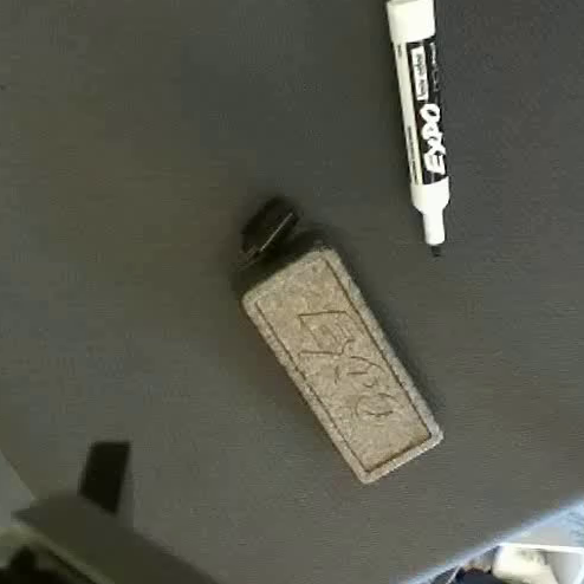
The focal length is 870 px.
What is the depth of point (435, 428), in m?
0.434
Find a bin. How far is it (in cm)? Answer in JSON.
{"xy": [573, 570], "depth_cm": 118.4}
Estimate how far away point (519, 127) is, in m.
0.392
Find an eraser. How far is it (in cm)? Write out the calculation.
Location: (345, 364)
Edges: (253, 218), (399, 466)
Size in the image = √((399 − 253)² + (466 − 218)²) = 288 px
Actual size ≈ 14.7 cm
Depth = focal length × actual size / size in the image = 870 × 14.7 / 288 = 44.4 cm
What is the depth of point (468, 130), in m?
0.392
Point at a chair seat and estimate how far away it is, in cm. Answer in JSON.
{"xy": [105, 99], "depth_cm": 37.6}
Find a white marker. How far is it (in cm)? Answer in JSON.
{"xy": [420, 117], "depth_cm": 37.5}
